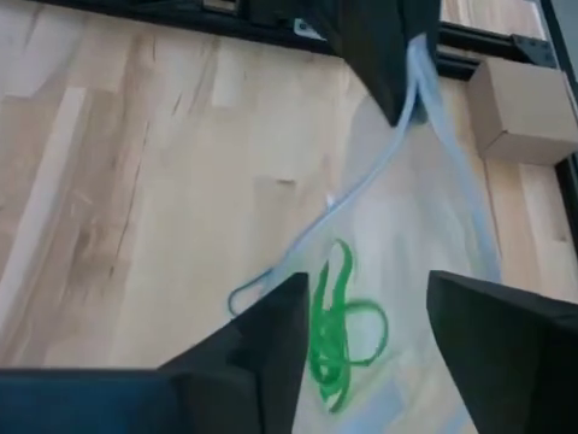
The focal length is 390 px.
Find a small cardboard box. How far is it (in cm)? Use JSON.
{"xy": [526, 127], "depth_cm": 42.0}
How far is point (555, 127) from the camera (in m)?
0.429
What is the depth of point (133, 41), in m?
0.403
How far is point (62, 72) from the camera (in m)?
0.371
